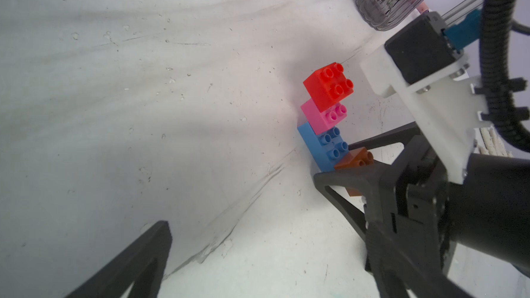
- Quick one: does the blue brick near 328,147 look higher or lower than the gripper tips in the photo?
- higher
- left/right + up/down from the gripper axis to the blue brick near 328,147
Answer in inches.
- right 2.2 in; down 1.0 in
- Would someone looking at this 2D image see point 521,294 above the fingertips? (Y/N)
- N
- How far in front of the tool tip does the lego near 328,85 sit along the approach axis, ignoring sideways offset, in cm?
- approx. 10.3 cm
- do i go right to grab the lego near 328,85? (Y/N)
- Y
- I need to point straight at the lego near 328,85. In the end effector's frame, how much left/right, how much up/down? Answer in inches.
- right 1.9 in; up 1.4 in
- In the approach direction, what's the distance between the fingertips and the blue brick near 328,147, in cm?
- approx. 10.3 cm
